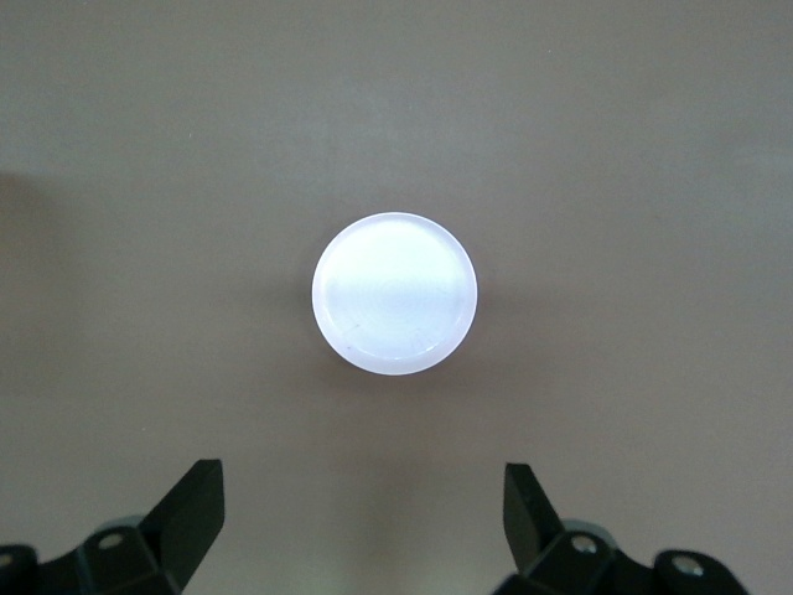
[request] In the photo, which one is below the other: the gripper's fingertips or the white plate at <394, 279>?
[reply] In the photo, the gripper's fingertips are below the white plate at <394, 279>.
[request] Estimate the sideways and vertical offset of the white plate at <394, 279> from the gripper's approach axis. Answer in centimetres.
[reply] The in-plane displacement from the gripper axis to the white plate at <394, 279> amounts to 0.9 centimetres to the right and 3.8 centimetres up.
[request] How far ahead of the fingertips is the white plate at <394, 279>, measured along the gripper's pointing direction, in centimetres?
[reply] Moving straight along its axis, the tool tip reaches the level of the white plate at <394, 279> after 38.7 centimetres.
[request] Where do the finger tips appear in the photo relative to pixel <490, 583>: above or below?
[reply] The finger tips appear above pixel <490, 583> in the photo.
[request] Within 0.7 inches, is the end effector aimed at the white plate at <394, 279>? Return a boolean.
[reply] false
